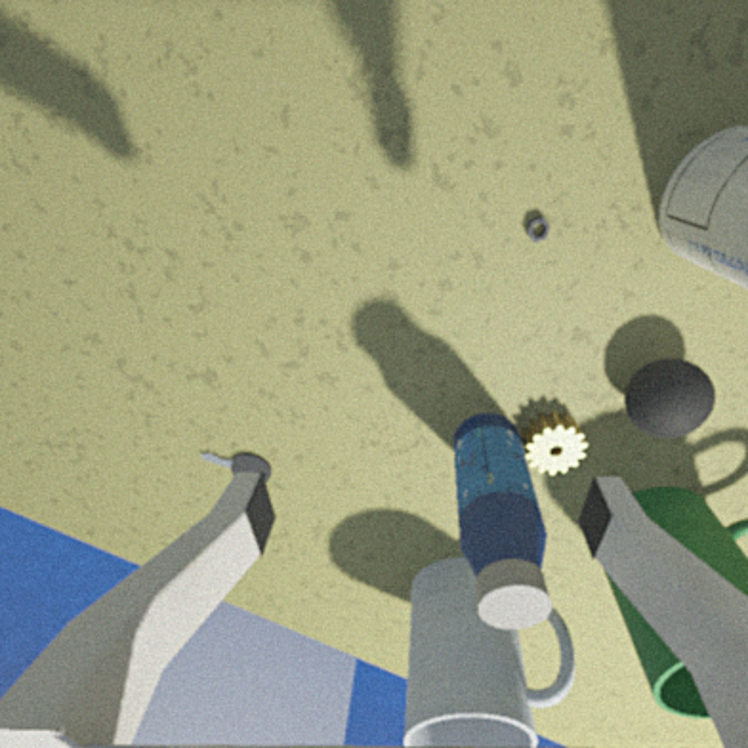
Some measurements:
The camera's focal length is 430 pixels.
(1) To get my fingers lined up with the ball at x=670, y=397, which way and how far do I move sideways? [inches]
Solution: Right by 4.7 in.
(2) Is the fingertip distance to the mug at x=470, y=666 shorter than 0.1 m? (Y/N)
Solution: N.
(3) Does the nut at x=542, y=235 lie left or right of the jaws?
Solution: Right.
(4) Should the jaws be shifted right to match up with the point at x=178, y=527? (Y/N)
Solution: N.
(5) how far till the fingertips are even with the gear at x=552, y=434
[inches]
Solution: Approximately 4.2 in.
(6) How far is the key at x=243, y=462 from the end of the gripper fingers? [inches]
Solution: Approximately 7.8 in.
